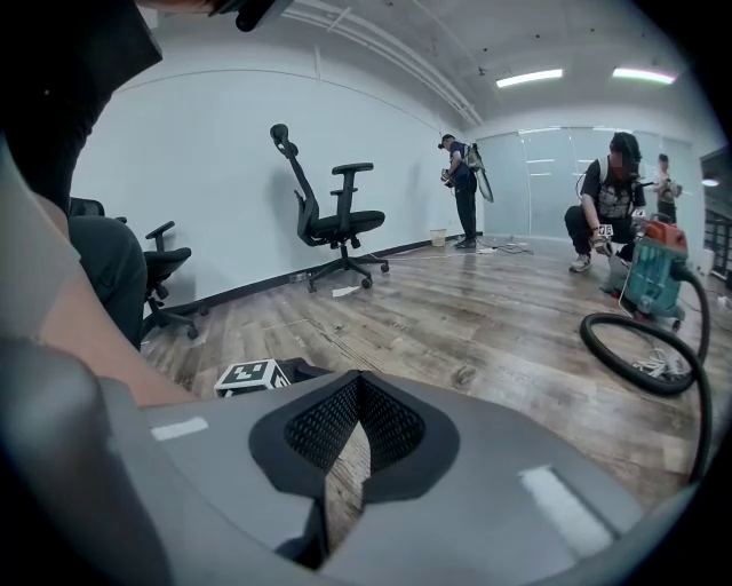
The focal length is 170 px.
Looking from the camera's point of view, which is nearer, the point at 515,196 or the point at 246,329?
the point at 246,329

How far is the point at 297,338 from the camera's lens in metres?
0.619

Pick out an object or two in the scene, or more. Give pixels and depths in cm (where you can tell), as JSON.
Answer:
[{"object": "hose", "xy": [641, 367]}, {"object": "black chair", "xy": [332, 222], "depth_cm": 97.4}]

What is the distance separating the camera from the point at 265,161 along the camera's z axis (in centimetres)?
114.4

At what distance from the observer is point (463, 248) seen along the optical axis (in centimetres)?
198.1

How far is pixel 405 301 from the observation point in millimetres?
804

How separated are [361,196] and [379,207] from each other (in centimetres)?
26.6

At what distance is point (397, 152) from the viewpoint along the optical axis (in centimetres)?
195.2

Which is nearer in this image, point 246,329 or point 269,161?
point 246,329

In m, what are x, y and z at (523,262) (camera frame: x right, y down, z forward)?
(1.332, -0.213, 1.141)

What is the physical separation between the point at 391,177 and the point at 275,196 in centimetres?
145.2

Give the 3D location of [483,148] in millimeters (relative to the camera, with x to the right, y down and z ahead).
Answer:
(2780, -3261, 2899)

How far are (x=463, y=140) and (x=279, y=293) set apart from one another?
489.2cm

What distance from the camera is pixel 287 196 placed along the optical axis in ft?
4.347

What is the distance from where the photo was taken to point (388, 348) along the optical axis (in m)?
0.506

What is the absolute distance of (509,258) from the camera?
52.29 inches

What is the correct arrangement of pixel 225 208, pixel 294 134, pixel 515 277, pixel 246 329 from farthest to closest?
pixel 294 134 → pixel 225 208 → pixel 515 277 → pixel 246 329

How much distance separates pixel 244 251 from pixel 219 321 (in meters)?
0.614
